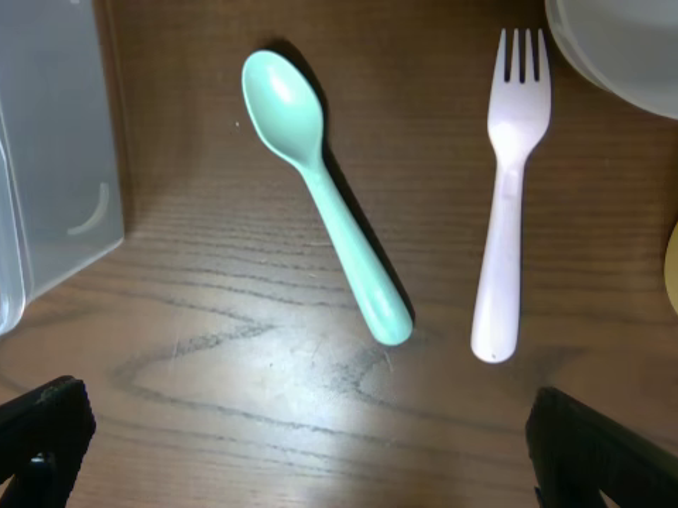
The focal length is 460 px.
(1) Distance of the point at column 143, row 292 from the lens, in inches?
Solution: ~10.1 inches
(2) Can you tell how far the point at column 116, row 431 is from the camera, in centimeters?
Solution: ~28.5 centimeters
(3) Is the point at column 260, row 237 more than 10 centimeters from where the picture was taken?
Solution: Yes
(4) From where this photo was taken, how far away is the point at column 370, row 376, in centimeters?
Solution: ~25.7 centimeters
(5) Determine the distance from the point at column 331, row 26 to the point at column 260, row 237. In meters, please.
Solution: ~0.108 meters
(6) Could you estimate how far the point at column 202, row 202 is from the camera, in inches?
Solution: ~9.4 inches
